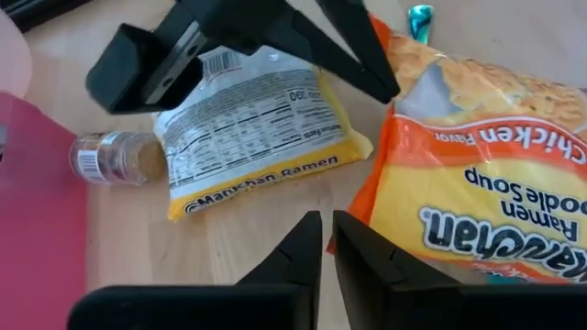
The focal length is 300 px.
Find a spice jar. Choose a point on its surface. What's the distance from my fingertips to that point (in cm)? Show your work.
Where the fingertips would meet: at (323, 219), depth ≈ 11.0 cm
Spice jar: at (116, 158), depth ≈ 20.9 cm
Ahead = object depth - fingertip depth = 20.9 - 11.0 = 9.9 cm
Right of the fingertips ≈ -13.8 cm
Down from the fingertips ≈ -2.6 cm
Total distance = √(ahead² + right² + down²) = √(9.9² + (-13.8)² + (-2.6)²) = 17.2 cm
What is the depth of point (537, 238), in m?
0.110
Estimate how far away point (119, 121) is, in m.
0.270
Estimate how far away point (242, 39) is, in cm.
12.9
